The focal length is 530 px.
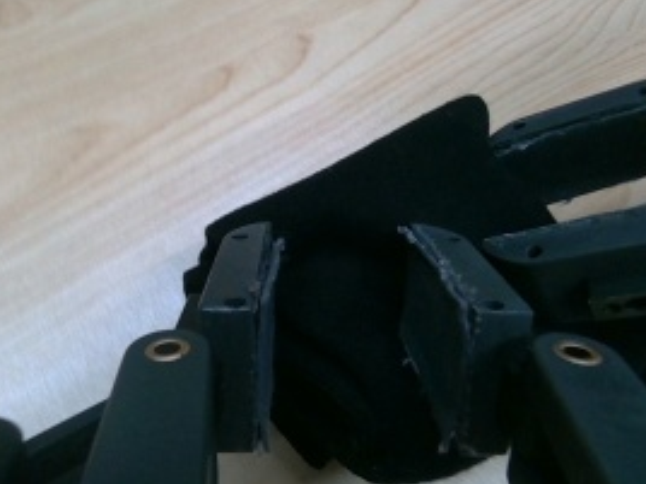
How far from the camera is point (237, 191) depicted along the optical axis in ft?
0.482

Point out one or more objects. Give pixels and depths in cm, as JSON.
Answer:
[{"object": "cloth", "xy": [382, 203], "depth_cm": 10.3}]

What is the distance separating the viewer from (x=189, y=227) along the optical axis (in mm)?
138

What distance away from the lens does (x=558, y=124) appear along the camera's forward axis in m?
0.114

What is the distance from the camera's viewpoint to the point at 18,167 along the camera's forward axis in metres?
0.136

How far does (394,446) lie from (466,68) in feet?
0.494

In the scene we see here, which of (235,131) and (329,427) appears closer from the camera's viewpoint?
(329,427)

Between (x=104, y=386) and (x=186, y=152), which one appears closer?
(x=104, y=386)

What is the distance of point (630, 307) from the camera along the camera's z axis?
0.297 feet

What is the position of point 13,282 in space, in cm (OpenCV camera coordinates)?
(-7.4, 1.0, 12.0)

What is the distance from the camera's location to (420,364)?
91 millimetres

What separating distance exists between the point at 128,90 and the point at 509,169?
0.113 metres

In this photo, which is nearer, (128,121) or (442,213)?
(442,213)

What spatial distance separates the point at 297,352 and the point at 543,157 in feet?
0.229

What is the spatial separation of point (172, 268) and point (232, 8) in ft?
0.353

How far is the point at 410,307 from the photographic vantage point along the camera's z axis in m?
0.097

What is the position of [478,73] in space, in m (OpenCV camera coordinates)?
(0.057, -0.062, 0.196)

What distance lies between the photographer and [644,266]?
0.086m
